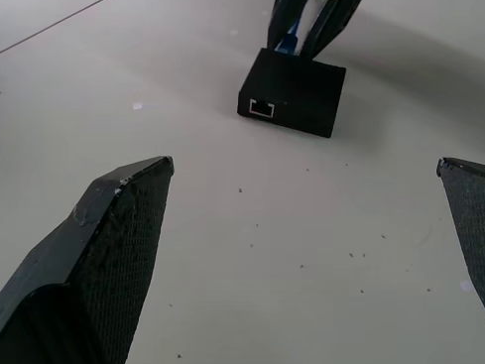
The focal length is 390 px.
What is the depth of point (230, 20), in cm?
29.8
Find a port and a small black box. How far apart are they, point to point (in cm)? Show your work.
Port: at (260, 107), depth ≈ 23.1 cm
Small black box: at (291, 91), depth ≈ 23.3 cm
Gap across the image ≈ 2.1 cm
Depth gap = 23.3 − 23.1 = 0.2 cm
Total distance = √(gap across the image² + depth gap²) = √(2.1² + 0.2²) = 2.1 cm
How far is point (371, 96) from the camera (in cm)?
25.4
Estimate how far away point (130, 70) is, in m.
0.255
